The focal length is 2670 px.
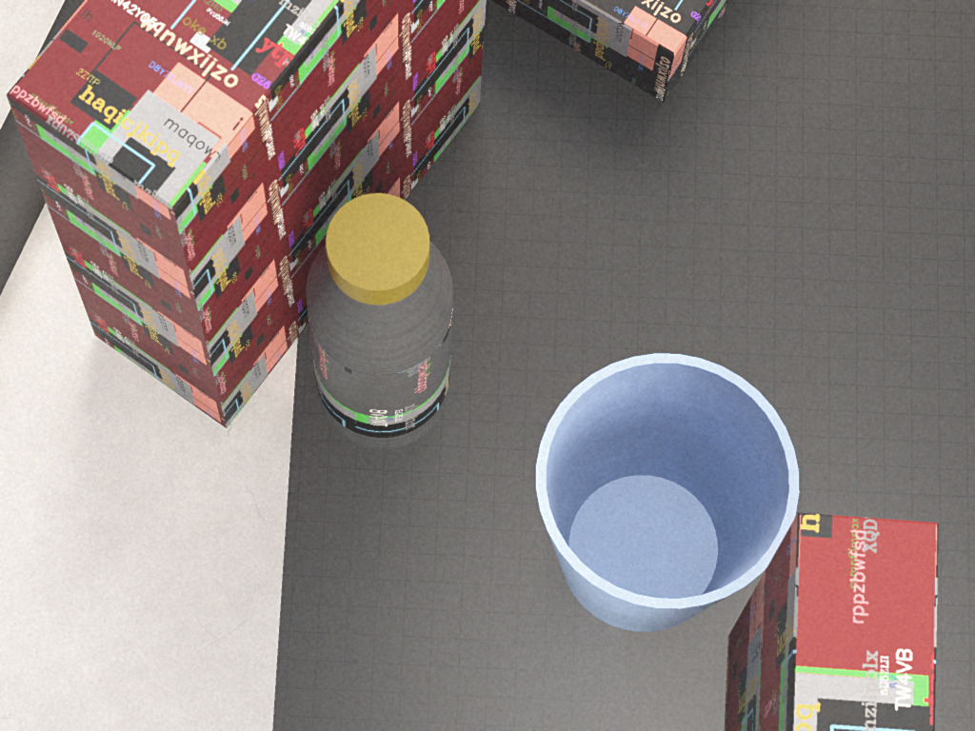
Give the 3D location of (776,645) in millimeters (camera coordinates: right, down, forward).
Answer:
(81, 79, 751)

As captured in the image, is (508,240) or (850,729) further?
(508,240)

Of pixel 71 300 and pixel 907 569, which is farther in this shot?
pixel 71 300

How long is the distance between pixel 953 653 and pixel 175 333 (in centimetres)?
28.0

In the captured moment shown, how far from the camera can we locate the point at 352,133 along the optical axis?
814 mm

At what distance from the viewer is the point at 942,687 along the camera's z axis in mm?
883

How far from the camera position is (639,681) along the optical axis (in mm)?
881

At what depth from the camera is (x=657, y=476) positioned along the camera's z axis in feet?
2.945

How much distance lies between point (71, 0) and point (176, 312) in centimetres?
17.2

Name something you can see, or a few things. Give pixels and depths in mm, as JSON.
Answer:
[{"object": "bottle", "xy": [380, 324], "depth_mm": 792}, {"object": "cup", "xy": [664, 488], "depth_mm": 897}]

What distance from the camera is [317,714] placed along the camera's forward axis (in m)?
0.875

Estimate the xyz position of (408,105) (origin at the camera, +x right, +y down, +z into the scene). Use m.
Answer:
(-0.025, -0.083, 0.854)

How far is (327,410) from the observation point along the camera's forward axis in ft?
2.929

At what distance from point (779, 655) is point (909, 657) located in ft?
0.143

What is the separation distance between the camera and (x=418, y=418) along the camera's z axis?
87.9 centimetres

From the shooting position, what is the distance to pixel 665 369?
0.822 metres

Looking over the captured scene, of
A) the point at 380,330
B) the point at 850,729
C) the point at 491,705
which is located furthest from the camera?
the point at 491,705

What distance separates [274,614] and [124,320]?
0.111m
